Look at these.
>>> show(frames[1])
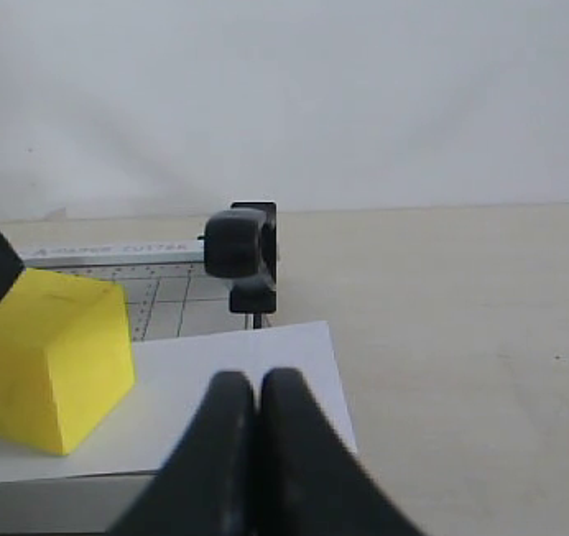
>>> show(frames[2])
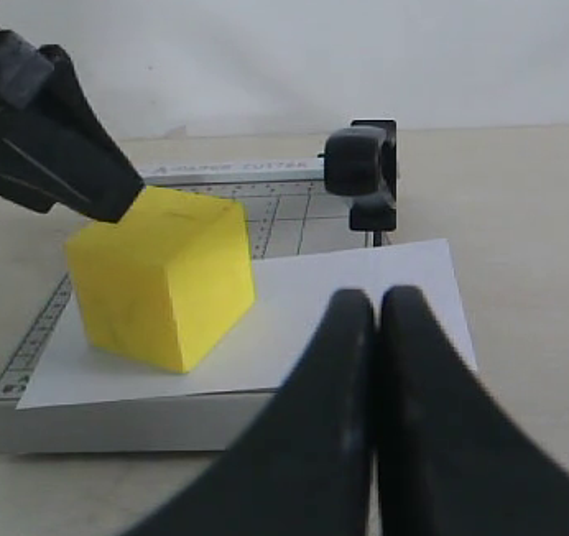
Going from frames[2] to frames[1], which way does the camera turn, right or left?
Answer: right
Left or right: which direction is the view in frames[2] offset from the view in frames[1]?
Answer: left
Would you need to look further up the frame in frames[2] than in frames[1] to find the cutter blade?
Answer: yes
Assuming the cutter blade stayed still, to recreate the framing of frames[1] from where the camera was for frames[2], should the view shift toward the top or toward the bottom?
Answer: toward the top
